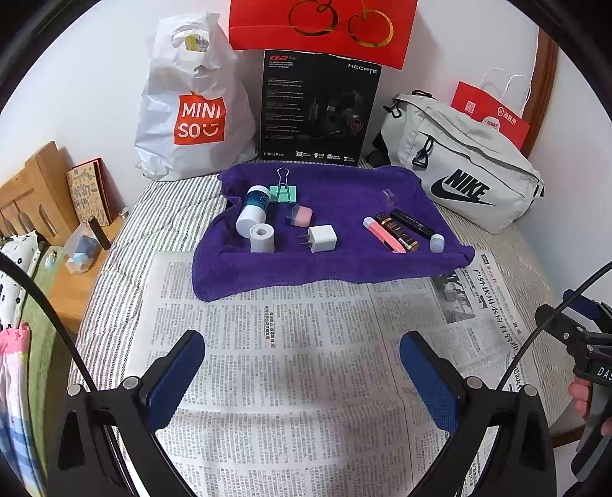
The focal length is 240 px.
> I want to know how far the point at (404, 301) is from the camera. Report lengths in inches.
10.5 in.
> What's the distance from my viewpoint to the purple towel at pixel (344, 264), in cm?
25.8 cm.
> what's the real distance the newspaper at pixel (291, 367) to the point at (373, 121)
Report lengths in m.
0.539 m.
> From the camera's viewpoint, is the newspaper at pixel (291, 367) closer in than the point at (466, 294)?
Yep.
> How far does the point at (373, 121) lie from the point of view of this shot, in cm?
46.3 cm.
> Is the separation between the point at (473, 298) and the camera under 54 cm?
Yep.
